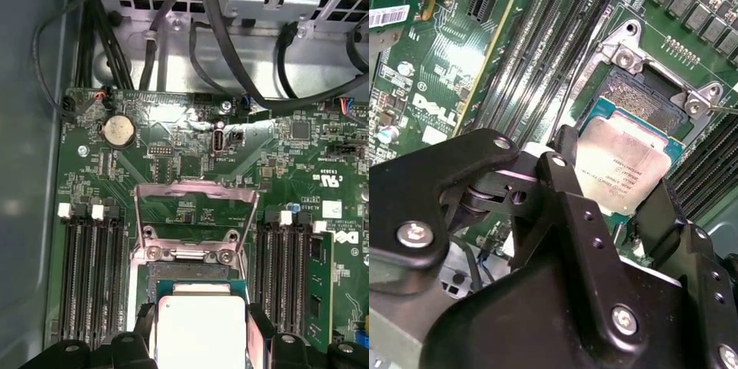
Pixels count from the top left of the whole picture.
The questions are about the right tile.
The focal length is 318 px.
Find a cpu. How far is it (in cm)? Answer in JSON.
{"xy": [623, 162], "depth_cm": 14.7}
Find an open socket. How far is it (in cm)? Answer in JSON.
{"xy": [642, 94], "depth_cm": 17.4}
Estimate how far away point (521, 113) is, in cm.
18.3
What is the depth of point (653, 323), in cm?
7.7
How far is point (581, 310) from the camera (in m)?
0.07
